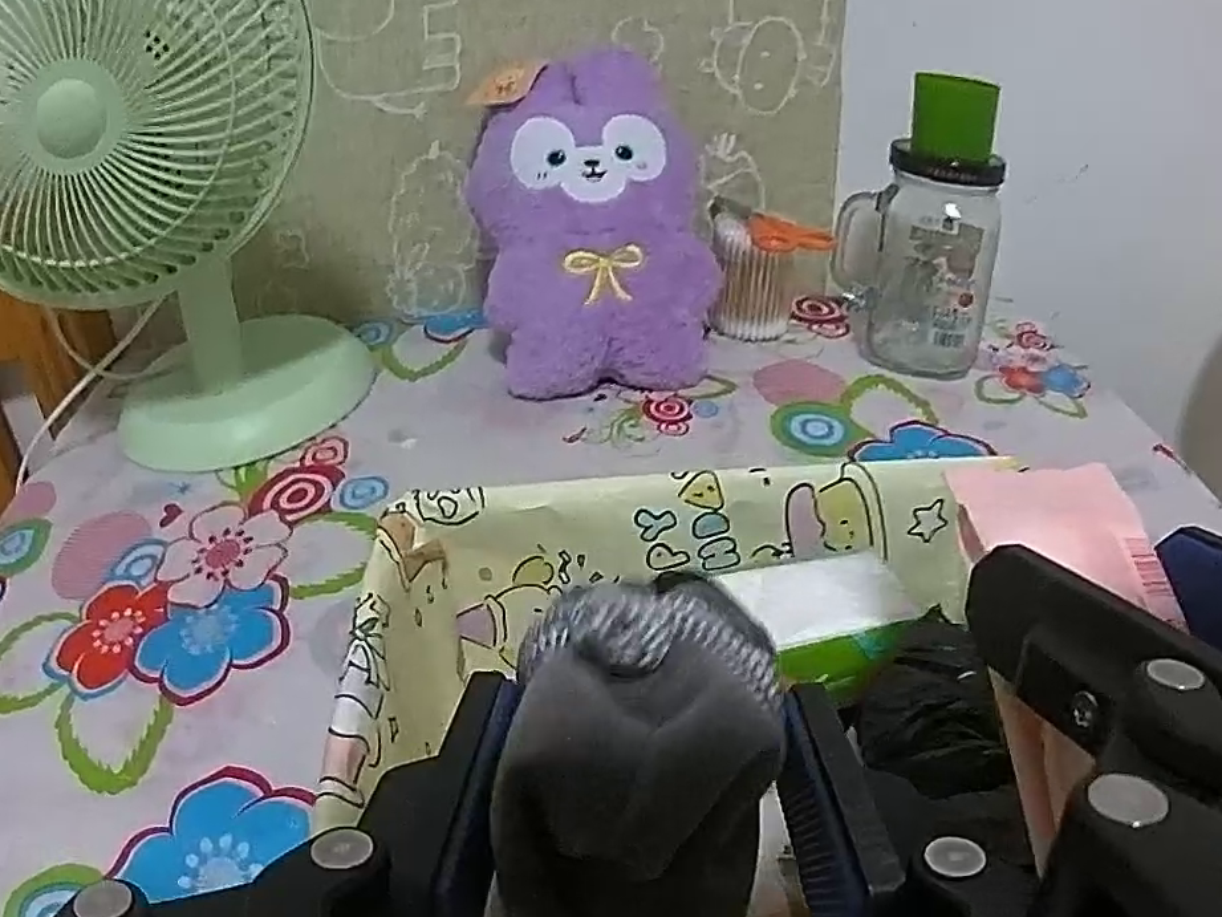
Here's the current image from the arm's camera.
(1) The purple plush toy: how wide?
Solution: Around 4.7 inches
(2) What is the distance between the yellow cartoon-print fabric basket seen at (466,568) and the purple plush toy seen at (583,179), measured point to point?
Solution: Around 11.3 inches
